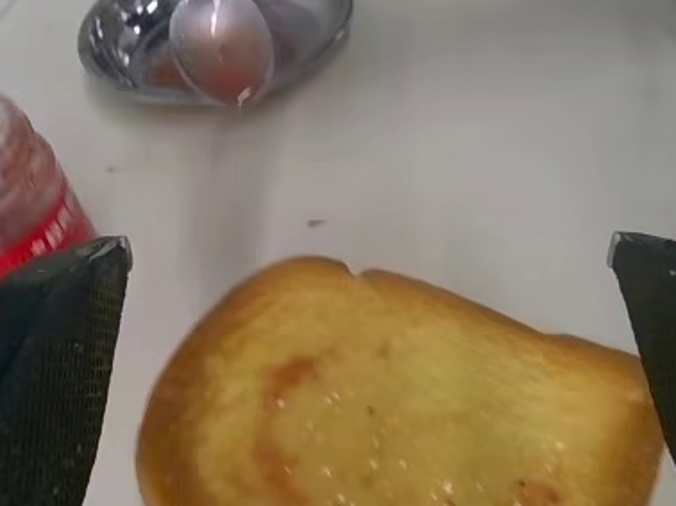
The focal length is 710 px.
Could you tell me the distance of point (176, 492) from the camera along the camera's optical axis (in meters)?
0.200

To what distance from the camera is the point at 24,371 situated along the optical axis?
66mm

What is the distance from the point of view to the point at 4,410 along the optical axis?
0.204 ft

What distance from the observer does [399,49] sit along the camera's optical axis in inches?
13.56

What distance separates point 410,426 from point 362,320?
39 millimetres

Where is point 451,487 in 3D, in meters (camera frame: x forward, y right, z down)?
(0.190, 0.029, 0.061)

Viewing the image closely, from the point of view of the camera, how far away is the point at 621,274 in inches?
3.95

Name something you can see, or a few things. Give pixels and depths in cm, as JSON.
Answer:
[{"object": "round steel dish", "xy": [303, 2], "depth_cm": 36.3}]

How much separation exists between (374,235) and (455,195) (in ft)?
0.120

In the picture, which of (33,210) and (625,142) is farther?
(625,142)

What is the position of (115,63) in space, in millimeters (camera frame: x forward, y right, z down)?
(343, -111, -95)

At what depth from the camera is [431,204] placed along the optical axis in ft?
0.915

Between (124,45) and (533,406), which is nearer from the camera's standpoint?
(533,406)

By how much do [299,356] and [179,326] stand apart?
5.7 cm

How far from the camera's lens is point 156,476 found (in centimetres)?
20.3

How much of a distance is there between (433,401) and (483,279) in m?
0.063

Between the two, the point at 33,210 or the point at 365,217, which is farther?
the point at 365,217

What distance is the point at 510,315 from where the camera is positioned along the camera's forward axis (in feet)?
0.800
